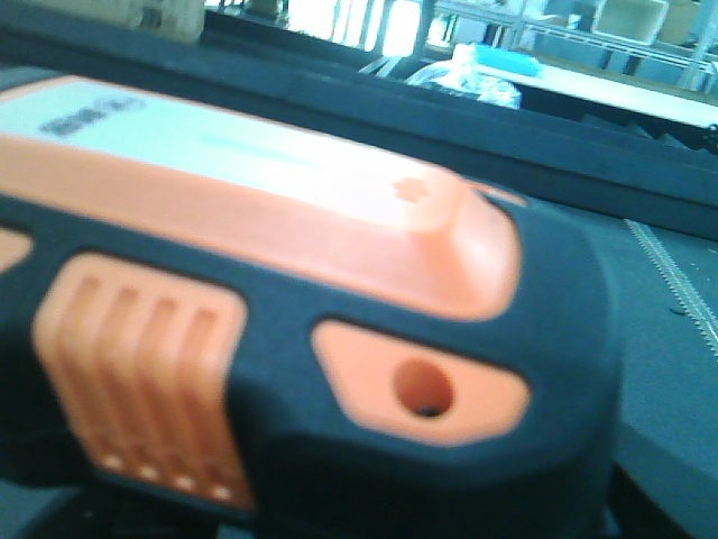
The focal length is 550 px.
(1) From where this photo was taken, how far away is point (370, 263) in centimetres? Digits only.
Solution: 6.6
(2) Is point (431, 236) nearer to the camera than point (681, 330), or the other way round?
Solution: point (431, 236)
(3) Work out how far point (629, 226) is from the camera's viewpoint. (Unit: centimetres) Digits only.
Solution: 67.8
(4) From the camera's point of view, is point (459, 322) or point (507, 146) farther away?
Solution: point (507, 146)
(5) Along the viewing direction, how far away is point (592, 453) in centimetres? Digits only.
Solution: 5.7
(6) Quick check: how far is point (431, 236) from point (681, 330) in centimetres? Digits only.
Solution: 48.7
